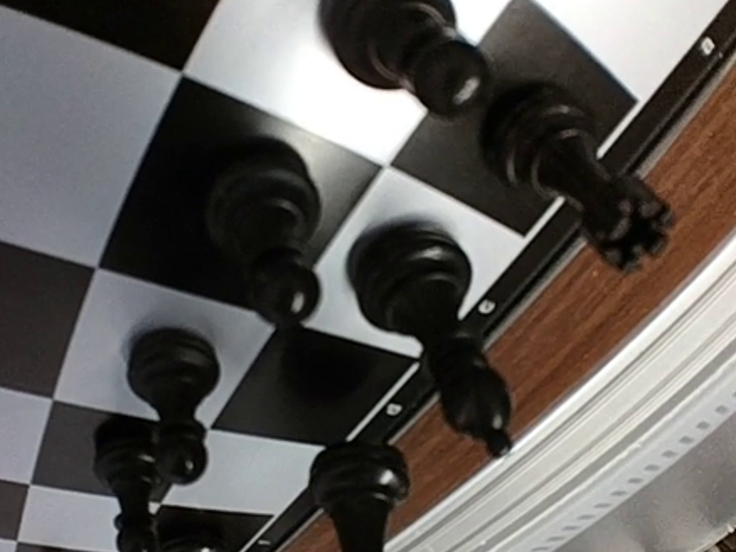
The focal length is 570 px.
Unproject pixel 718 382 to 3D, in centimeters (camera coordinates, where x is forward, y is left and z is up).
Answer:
(19.8, -14.2, -4.1)

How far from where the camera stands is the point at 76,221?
70 mm

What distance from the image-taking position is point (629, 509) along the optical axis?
0.275m

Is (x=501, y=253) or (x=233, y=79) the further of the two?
(x=501, y=253)

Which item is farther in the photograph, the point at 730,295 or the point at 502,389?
the point at 730,295

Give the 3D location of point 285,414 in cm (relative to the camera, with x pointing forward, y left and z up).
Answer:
(11.0, 1.6, -2.8)

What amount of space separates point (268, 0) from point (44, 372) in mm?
69

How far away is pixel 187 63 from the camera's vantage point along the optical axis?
2.45 inches

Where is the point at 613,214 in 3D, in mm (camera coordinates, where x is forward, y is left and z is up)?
(62, -29, 8)

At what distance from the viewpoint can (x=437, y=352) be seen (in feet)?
0.255

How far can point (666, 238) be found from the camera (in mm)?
65

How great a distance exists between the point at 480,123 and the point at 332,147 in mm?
22

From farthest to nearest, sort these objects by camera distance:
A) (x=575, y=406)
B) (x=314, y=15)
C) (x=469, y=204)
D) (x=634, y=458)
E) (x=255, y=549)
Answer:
(x=634, y=458)
(x=575, y=406)
(x=255, y=549)
(x=469, y=204)
(x=314, y=15)

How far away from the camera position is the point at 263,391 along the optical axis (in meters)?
0.104

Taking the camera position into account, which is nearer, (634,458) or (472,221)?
(472,221)

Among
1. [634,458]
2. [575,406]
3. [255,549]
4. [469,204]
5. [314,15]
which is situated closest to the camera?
[314,15]

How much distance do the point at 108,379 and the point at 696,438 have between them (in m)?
0.256

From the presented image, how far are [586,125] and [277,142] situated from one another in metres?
0.043

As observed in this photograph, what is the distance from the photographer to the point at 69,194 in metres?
0.068

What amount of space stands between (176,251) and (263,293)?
25 millimetres

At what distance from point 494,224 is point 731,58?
0.185 ft

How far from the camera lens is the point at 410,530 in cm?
20.8

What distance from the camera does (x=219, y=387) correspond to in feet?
0.326
